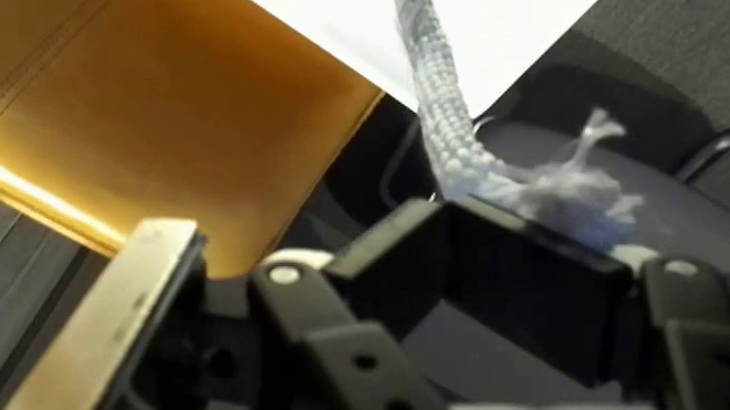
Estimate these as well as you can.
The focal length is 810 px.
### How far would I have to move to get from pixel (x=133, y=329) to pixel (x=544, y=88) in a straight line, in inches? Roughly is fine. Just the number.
56

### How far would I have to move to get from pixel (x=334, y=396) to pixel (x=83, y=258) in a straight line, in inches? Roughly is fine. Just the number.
20

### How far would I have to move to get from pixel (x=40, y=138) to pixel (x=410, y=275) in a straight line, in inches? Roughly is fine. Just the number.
15

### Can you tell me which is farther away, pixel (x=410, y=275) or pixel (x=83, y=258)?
pixel (x=83, y=258)

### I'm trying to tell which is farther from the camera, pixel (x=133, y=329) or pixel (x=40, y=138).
pixel (x=40, y=138)

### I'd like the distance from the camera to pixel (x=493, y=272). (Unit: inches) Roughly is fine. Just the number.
6

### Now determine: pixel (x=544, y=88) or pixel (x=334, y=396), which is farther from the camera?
pixel (x=544, y=88)

